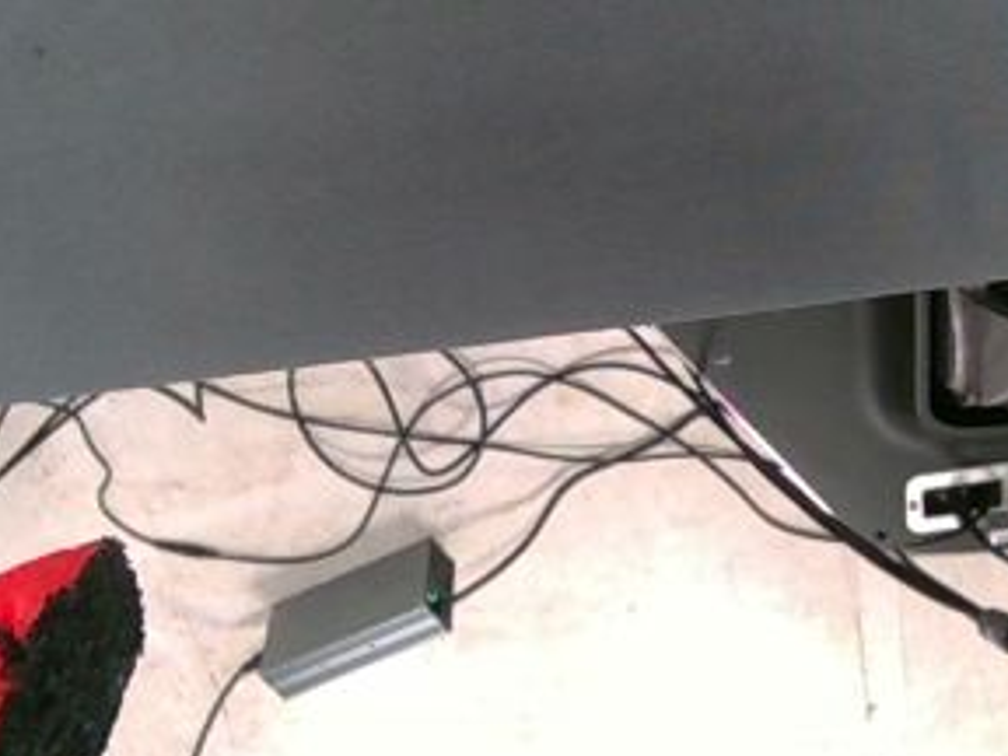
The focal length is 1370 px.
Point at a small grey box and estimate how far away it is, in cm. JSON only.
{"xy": [383, 607], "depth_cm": 138.5}
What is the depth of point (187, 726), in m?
1.572
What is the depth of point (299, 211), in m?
0.212
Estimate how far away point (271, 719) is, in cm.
157.2
